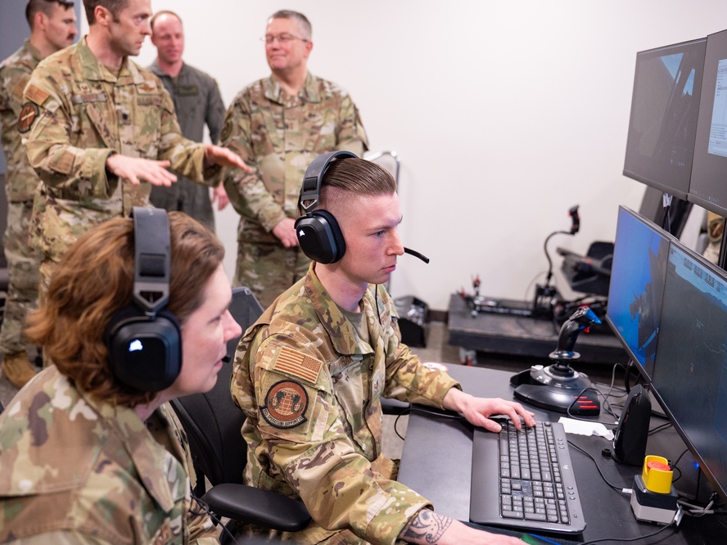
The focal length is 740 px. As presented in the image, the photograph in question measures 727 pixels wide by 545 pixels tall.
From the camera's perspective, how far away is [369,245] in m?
1.47

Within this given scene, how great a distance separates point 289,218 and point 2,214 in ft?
6.03

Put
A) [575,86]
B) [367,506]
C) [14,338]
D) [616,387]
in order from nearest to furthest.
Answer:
[367,506] < [616,387] < [14,338] < [575,86]

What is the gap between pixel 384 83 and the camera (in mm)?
4202

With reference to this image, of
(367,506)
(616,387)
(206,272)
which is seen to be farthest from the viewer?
(616,387)

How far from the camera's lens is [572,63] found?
401 centimetres

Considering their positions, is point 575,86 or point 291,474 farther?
point 575,86

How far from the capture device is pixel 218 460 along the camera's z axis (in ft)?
4.91

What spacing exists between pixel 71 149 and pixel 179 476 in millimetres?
1593

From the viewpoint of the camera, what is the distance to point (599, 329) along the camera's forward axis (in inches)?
150

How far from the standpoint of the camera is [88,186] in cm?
225

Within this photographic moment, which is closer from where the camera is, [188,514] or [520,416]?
[188,514]

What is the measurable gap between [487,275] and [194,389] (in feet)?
11.4

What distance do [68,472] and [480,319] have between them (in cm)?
327

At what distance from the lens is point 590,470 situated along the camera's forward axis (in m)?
1.43

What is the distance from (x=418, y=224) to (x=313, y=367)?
10.1 ft

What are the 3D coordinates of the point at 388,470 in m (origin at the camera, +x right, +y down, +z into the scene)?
(0.06, 0.44, 1.63)

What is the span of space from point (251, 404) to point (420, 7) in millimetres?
3222

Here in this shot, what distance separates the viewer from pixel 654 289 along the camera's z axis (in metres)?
1.55

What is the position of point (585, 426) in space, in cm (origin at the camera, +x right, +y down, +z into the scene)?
(49, 34, 163)

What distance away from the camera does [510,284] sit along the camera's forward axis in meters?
4.29

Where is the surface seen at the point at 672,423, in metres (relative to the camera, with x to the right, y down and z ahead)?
(0.57, 0.28, 1.38)

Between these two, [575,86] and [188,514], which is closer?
[188,514]
